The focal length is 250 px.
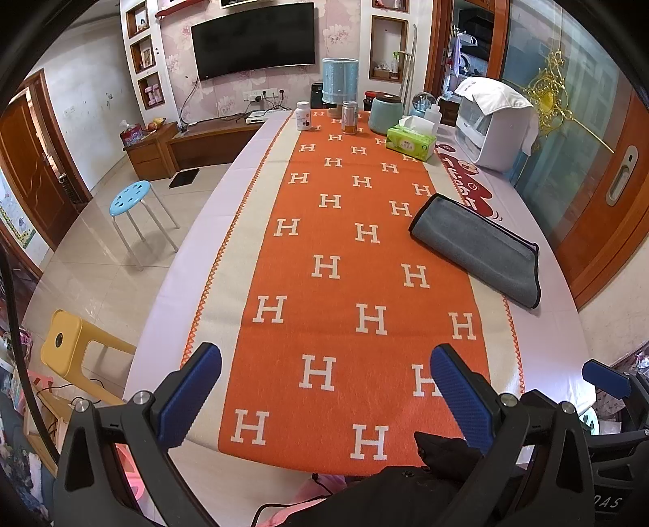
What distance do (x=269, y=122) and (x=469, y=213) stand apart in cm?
77.5

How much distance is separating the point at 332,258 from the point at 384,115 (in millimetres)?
578

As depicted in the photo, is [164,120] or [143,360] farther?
[164,120]

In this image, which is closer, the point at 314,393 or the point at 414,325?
the point at 314,393

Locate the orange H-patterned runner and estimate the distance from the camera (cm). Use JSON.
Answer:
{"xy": [336, 259], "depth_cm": 41.3}

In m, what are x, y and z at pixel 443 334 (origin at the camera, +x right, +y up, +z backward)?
(0.177, -0.087, -0.330)

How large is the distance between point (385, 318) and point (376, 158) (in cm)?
47.3

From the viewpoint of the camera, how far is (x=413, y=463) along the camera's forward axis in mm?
226

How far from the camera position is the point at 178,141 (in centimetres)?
182.8

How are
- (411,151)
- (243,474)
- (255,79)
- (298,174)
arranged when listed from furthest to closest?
(255,79) → (243,474) → (411,151) → (298,174)

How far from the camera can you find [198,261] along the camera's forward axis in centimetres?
41.5

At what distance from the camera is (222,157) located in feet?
6.564

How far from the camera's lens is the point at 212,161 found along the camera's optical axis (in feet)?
6.685

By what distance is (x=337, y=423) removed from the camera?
265 mm

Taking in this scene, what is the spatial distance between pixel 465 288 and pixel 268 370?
337mm

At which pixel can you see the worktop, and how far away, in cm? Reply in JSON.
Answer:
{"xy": [226, 194], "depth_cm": 53.2}

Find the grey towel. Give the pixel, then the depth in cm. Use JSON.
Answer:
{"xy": [478, 249], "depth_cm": 41.4}

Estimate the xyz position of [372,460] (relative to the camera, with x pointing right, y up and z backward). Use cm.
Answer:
(5.9, -22.2, -23.4)

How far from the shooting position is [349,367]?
308mm

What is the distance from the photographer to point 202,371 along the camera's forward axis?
0.291 ft
